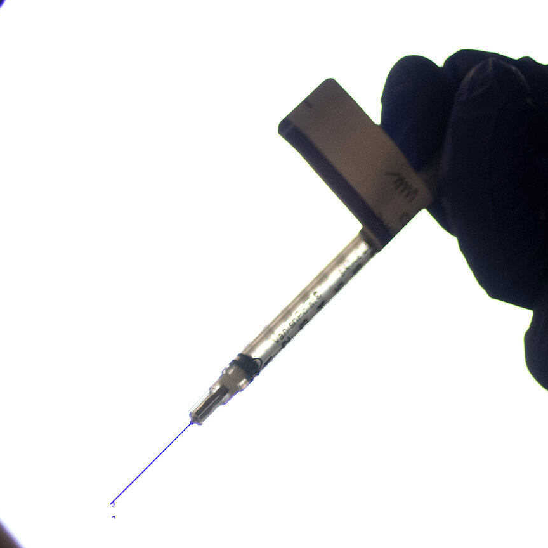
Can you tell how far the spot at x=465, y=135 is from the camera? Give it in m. 0.214
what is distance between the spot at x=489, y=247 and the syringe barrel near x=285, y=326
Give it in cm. 4.7
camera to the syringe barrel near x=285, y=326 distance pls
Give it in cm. 22.7
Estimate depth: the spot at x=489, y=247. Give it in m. 0.218
